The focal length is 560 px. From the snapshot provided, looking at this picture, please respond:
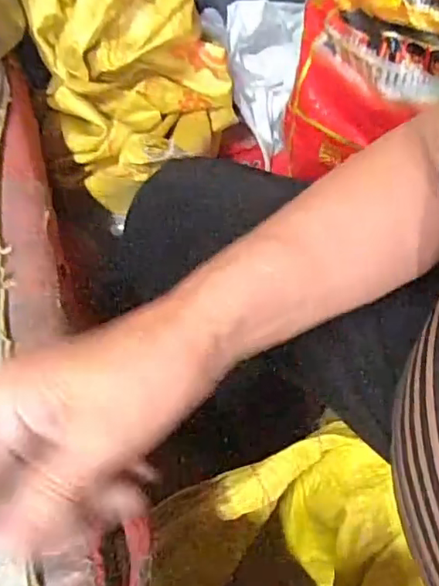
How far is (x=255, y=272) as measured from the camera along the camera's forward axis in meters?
0.284

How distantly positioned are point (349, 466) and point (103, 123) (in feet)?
1.265

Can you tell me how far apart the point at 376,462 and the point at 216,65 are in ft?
1.367

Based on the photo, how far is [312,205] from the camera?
12.69 inches

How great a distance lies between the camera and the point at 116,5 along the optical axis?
1.687 feet

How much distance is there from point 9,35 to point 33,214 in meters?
0.195

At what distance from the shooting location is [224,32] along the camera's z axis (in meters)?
0.650

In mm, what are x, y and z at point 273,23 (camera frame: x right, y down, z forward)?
(67, -313, 658)

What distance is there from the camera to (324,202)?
32.4 cm

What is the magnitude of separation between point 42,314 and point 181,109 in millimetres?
302

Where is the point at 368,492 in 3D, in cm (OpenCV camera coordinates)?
(12.1, 16.0, 43.2)

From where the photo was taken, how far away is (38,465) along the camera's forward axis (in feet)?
0.783

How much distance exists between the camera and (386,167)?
0.333 meters

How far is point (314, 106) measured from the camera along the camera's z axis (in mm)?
548

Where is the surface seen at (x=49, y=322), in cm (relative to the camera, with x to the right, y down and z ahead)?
(-10.6, 2.0, 38.1)

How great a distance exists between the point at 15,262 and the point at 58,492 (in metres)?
0.216

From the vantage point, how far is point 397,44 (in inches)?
17.59
